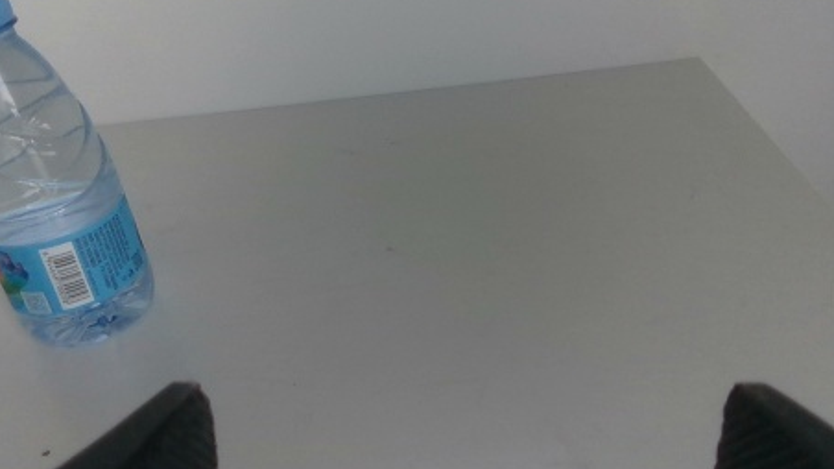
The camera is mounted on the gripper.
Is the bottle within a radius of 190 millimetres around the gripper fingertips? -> no
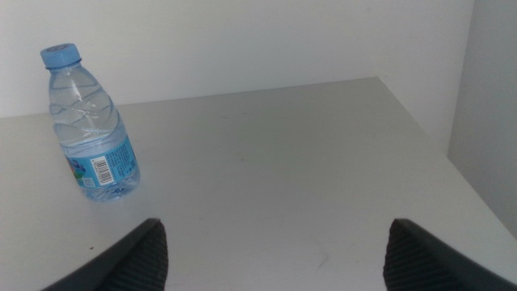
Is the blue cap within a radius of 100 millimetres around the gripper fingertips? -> no
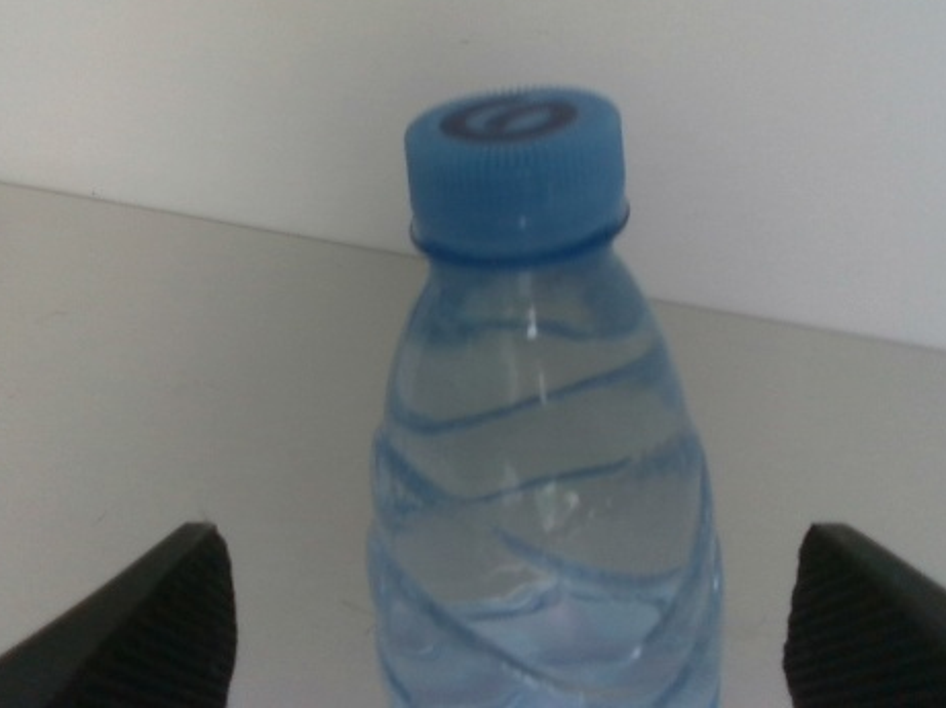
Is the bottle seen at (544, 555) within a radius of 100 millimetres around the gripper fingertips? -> no
